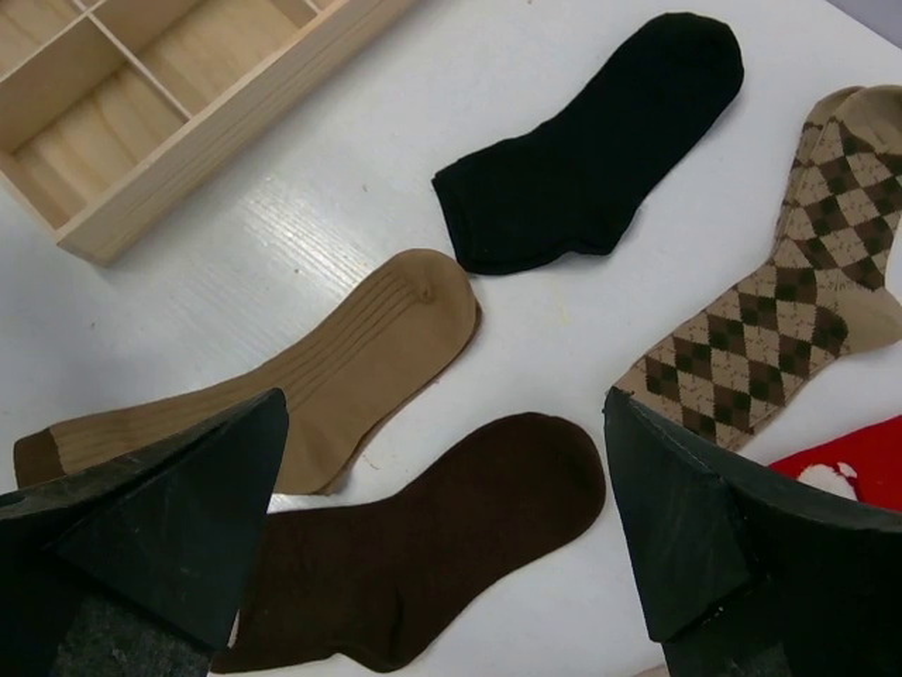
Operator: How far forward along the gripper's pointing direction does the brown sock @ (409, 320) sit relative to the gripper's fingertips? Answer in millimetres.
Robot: roughly 160 millimetres
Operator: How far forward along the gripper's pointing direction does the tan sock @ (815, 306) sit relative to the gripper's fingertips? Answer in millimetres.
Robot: roughly 165 millimetres
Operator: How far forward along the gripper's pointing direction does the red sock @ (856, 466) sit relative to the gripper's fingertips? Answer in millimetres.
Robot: roughly 78 millimetres
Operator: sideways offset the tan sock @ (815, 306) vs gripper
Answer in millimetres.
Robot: right by 235 millimetres
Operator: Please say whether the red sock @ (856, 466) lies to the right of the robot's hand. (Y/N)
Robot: Y
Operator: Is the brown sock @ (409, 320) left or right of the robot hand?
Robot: left
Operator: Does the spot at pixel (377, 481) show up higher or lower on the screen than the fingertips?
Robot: lower
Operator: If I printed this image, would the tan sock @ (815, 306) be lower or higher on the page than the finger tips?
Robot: higher
